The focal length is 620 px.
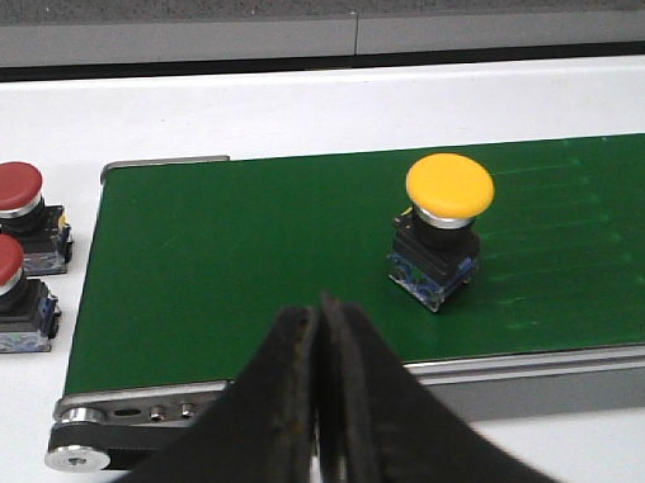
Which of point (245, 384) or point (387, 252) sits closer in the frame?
point (245, 384)

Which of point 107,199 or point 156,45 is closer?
point 107,199

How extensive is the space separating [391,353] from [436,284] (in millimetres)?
212

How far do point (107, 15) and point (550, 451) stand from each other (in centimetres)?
45.5

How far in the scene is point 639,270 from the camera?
33.5 cm

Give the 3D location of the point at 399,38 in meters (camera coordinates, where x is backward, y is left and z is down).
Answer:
(-0.554, -0.069, -0.183)

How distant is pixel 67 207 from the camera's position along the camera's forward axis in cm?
45.4

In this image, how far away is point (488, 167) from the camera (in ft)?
1.262

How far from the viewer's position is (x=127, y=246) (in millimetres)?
345

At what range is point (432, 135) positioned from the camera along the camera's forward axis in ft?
1.668

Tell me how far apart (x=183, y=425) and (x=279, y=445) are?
248 millimetres

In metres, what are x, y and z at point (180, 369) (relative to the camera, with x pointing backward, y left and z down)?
(-0.298, 0.067, 0.060)

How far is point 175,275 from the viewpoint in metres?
0.333

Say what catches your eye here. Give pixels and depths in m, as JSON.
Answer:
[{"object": "yellow button", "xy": [441, 232], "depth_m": 0.285}, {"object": "green belt", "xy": [226, 283], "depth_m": 0.329}]

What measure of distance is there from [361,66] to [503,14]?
132 millimetres

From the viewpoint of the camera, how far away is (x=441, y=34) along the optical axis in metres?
0.553

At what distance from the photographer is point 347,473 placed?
8.6 cm

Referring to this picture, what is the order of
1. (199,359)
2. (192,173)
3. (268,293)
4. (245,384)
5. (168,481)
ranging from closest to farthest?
(168,481) → (245,384) → (199,359) → (268,293) → (192,173)
